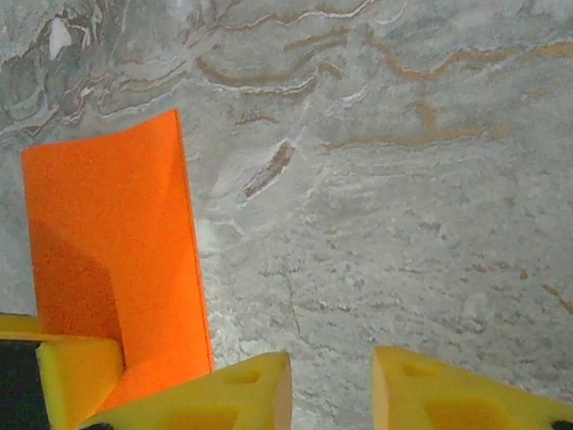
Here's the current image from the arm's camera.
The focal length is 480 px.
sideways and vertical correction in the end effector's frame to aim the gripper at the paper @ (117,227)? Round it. Move the gripper 8 centimeters left and 2 centimeters down.
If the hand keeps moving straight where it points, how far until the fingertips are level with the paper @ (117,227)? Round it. That'd be 10 centimeters.
